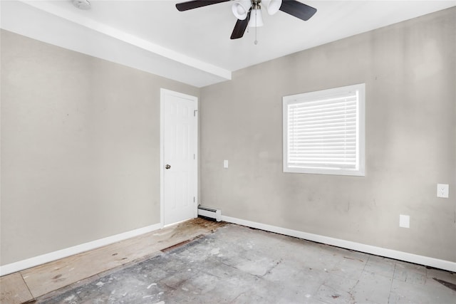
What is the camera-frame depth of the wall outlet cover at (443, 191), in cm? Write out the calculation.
Edges: (442, 183), (442, 197)
Actual size across the view: about 14.4 cm
Size in pixels = 197 - 183 = 14 px
Focal length: about 230 px
Distance = focal length * actual size / size in pixels = 230 * 14.4 / 14 = 236.6 cm
